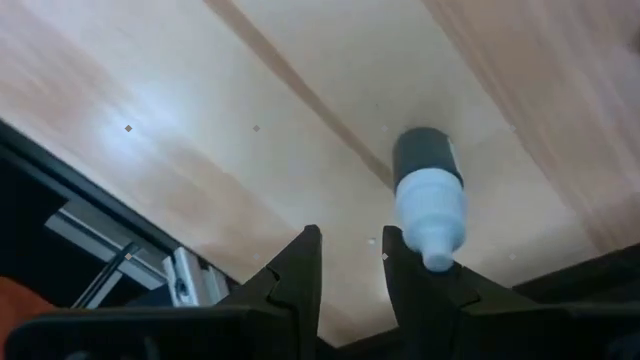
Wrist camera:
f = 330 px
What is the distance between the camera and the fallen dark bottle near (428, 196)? The camera is 8.3 centimetres from the fallen dark bottle near (428, 196).
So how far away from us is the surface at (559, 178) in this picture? Approximately 10.5 centimetres.
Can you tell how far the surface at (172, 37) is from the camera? Somewhere near 9.6 centimetres.
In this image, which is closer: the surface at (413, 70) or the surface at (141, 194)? Looks like the surface at (413, 70).
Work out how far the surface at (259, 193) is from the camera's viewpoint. About 12.7 centimetres.
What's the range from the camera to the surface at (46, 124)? It's about 12.2 centimetres away.
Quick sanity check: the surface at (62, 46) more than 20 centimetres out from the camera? No
